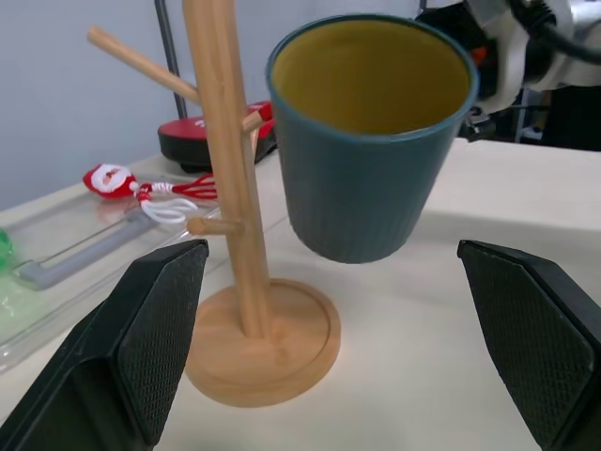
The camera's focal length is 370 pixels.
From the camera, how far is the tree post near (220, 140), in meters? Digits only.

0.209

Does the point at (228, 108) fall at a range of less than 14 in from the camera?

yes

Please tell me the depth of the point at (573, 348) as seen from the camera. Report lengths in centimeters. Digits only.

6.1

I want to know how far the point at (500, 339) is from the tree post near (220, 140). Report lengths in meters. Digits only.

0.172

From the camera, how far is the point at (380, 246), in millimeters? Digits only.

196

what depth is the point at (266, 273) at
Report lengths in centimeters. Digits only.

27.1

